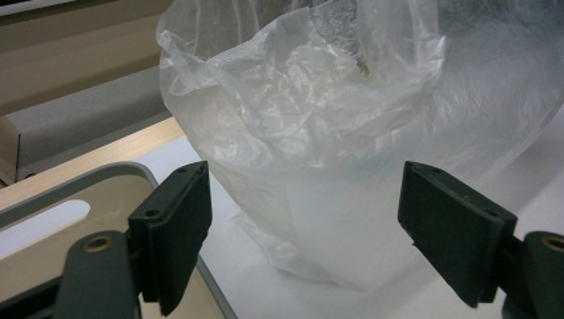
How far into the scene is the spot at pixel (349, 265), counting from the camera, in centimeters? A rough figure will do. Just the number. 24
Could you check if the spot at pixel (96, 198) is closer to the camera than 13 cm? No.
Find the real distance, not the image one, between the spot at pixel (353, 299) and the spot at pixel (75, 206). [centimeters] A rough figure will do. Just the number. 31
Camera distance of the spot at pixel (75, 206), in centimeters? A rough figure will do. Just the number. 32
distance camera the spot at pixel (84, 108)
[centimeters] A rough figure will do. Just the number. 189
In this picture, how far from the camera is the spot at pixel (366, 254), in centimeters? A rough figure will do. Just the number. 24
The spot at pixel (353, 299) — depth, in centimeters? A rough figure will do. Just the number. 22
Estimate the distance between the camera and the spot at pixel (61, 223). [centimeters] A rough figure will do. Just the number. 30
